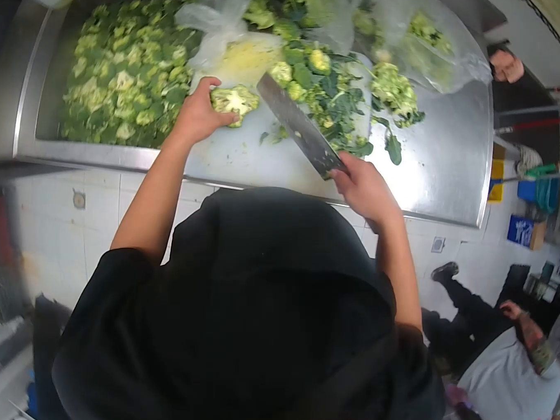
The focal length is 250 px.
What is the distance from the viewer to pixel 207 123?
15.50 inches

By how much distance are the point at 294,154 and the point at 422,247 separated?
1467 millimetres

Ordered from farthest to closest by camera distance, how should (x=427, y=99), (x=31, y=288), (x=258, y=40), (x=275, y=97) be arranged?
1. (x=31, y=288)
2. (x=427, y=99)
3. (x=258, y=40)
4. (x=275, y=97)

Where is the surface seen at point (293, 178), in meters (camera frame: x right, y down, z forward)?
(0.029, -0.066, 0.522)

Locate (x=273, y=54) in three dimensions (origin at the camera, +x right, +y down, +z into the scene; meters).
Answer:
(-0.006, -0.333, 0.473)

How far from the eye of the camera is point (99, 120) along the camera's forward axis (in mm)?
564

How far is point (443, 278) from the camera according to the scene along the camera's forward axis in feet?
4.855

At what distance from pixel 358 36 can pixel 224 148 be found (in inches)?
16.63

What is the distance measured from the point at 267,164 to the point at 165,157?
0.214 meters

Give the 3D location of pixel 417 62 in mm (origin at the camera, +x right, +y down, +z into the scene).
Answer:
(330, -333, 450)

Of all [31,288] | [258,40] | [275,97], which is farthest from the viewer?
[31,288]

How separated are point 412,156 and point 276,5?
0.484 m

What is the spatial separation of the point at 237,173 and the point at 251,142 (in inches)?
2.74

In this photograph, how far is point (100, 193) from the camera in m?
1.262

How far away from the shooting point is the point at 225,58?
0.462m

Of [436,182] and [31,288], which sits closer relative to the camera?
[436,182]

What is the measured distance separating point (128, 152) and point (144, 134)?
0.415 ft

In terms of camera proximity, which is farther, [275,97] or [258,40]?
[258,40]

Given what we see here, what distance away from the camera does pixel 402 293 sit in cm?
35.0

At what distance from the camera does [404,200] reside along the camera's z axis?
57.8 cm

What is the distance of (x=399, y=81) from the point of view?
0.474 meters

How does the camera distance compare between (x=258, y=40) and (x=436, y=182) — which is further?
(x=436, y=182)

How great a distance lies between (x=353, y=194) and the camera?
0.359 metres
